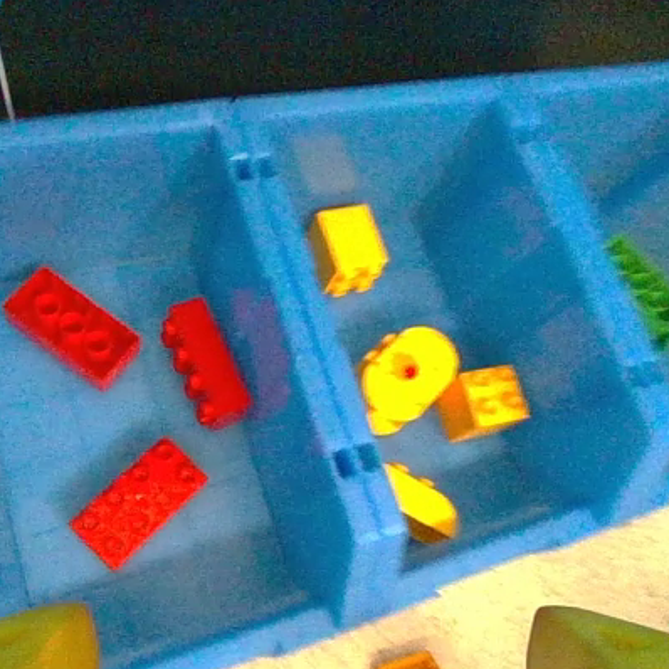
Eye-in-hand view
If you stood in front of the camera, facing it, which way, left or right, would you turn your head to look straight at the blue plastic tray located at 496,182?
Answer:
left
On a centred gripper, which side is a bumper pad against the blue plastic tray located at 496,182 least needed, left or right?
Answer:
left
